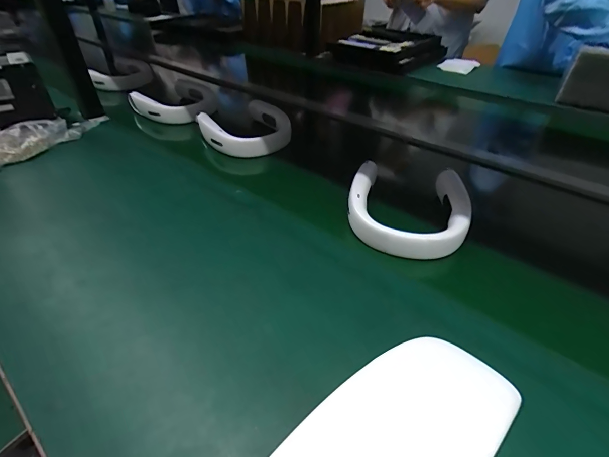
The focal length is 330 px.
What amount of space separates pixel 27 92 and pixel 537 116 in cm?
153.8

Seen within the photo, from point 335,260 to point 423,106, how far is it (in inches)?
58.12

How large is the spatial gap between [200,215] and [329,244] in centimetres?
22.1

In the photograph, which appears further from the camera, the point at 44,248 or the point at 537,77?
the point at 537,77

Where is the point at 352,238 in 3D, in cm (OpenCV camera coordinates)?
(7.4, 1.5, 51.7)

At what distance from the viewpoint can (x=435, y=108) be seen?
169.5cm

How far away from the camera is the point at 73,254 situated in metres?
0.475

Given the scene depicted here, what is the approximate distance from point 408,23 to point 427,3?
222mm

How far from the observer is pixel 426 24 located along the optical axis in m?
1.462

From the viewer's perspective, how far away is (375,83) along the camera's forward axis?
1.608 meters

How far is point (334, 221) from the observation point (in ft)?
1.769

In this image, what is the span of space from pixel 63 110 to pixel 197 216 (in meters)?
0.513

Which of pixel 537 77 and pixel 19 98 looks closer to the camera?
pixel 19 98

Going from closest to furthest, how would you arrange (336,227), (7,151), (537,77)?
1. (336,227)
2. (7,151)
3. (537,77)

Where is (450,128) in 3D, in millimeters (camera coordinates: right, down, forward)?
(763, -523, 1752)

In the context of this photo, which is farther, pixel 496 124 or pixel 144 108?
pixel 496 124

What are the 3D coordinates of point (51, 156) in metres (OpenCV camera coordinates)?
(-0.523, -0.149, 0.690)

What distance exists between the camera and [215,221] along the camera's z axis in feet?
1.788

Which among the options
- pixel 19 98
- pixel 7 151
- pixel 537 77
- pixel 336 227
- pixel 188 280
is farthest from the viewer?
pixel 537 77

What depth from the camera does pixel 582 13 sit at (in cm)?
102.4

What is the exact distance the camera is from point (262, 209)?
0.565m

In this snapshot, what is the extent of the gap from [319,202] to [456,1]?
4.470 feet

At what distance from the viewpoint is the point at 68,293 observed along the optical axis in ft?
1.373
